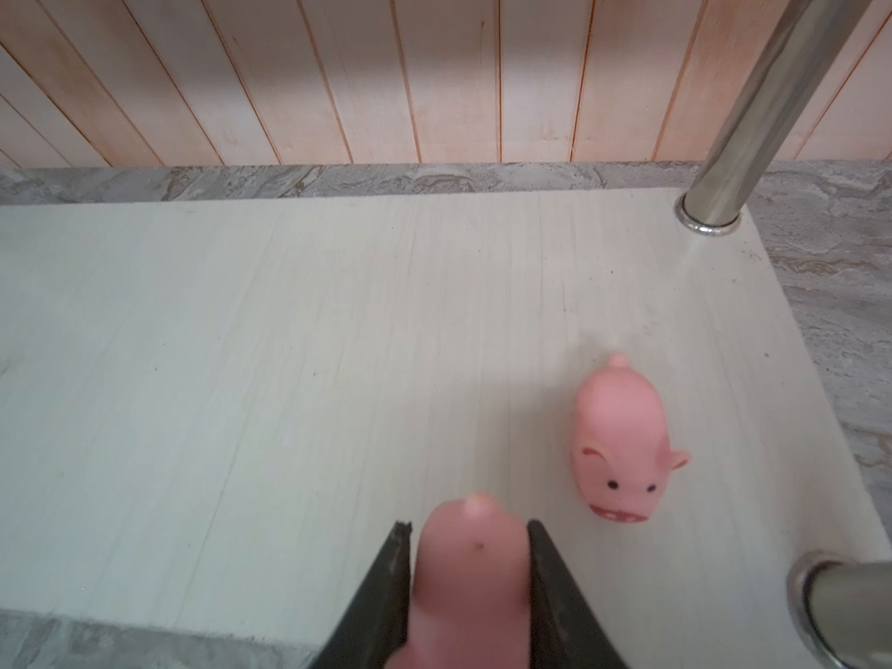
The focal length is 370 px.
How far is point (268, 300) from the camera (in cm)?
19.8
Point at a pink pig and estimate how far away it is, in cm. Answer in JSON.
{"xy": [624, 458], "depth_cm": 11.8}
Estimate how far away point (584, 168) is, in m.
0.33
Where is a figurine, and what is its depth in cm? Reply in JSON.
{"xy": [468, 619], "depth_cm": 7.3}
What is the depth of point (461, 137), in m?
0.34
